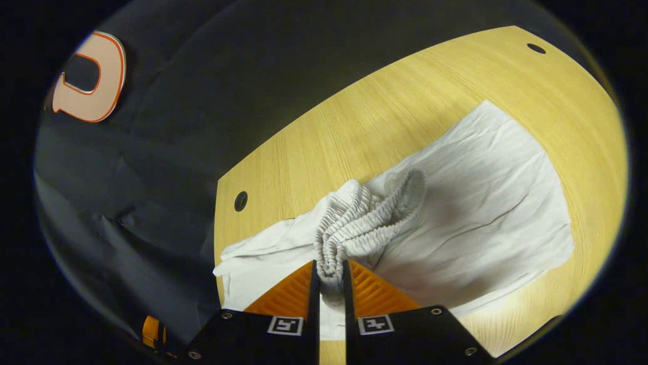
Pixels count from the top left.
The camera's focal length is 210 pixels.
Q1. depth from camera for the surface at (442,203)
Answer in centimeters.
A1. Depth: 20.3 centimeters.

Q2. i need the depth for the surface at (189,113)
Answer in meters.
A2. 0.330 meters or so.

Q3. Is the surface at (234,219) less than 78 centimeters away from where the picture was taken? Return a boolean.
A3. True

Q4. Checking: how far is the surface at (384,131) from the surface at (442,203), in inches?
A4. 7.2 inches or so.

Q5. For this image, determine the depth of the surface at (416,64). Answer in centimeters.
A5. Close to 32.1 centimeters.

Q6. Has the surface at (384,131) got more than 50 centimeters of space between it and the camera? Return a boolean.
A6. False

